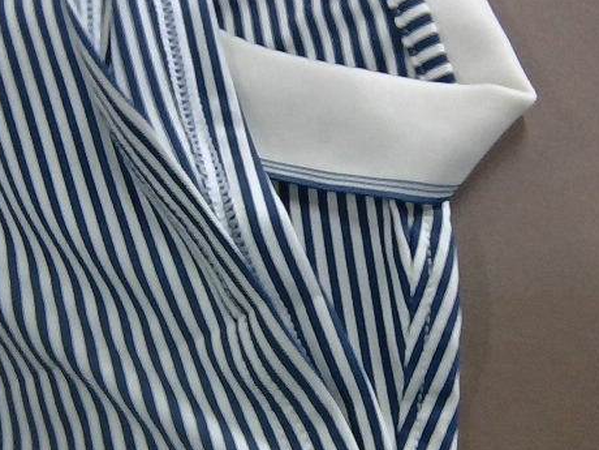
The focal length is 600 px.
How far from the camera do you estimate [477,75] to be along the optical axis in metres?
0.190

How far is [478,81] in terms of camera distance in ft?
0.624

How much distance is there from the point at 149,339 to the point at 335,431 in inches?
2.54

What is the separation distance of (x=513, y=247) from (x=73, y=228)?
14.1cm

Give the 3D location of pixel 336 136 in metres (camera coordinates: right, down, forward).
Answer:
(0.012, -0.028, 0.194)

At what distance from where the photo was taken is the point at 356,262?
194 millimetres

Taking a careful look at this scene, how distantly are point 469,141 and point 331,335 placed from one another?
0.073 metres

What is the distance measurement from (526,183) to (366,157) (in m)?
0.051

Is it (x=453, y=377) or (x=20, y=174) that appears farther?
(x=20, y=174)

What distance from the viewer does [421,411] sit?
0.598 ft

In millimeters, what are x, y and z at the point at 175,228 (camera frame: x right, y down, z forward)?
(-40, 1, 194)

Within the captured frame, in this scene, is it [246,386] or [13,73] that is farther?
[13,73]

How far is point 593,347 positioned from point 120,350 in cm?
14.5

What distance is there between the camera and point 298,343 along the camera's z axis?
0.593 feet

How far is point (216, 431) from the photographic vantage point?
0.181 meters

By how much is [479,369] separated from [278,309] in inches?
2.54

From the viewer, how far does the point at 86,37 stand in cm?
20.2

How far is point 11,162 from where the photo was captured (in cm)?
20.7

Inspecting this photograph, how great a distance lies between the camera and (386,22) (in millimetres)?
197

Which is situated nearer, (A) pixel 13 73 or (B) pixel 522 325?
(B) pixel 522 325

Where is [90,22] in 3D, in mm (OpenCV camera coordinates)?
(-69, -67, 203)
